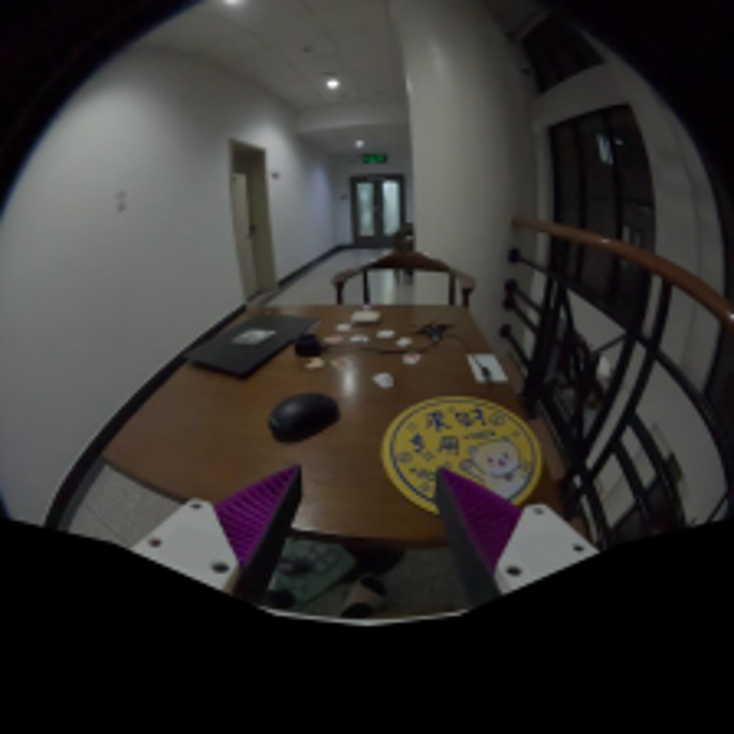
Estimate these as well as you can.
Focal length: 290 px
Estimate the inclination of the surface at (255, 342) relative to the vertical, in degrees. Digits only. 89
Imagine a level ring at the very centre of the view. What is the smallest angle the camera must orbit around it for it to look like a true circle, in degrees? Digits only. 60
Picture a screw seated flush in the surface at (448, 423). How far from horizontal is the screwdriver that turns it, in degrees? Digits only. 89
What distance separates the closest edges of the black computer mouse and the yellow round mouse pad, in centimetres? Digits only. 7.7
